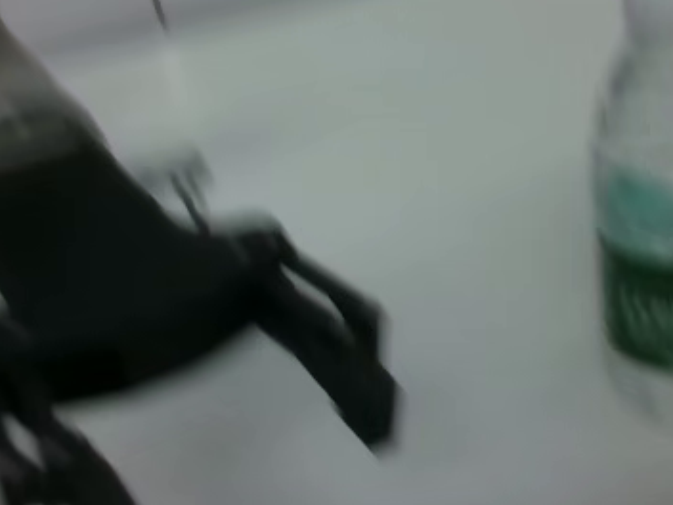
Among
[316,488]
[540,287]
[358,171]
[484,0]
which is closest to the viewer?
[316,488]

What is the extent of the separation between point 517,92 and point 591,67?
0.157 ft

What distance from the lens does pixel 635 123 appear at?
36.5cm

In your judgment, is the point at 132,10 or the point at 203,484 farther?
the point at 132,10

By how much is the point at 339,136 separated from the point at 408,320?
17.9cm

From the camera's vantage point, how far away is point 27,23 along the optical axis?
78.3 centimetres

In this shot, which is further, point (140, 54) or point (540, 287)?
point (140, 54)

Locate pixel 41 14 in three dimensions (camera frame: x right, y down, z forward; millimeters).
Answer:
(-198, -160, 781)

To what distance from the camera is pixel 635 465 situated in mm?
416

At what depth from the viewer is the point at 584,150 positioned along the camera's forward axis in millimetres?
596

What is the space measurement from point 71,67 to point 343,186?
283mm

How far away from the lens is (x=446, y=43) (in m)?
0.727

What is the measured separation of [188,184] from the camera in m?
0.645

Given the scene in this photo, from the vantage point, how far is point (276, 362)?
0.503 meters

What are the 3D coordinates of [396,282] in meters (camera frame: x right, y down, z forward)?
(0.028, 0.014, 0.534)

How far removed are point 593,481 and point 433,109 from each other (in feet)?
0.979

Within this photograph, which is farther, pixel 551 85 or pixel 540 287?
pixel 551 85

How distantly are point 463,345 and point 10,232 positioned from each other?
0.222 metres

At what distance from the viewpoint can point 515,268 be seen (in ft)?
1.722

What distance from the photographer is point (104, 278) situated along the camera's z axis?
31.0 centimetres

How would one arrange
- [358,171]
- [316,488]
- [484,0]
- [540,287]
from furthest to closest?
[484,0], [358,171], [540,287], [316,488]

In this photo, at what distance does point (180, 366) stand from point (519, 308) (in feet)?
0.749

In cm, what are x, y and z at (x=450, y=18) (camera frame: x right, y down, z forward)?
(7.5, -15.5, 75.8)
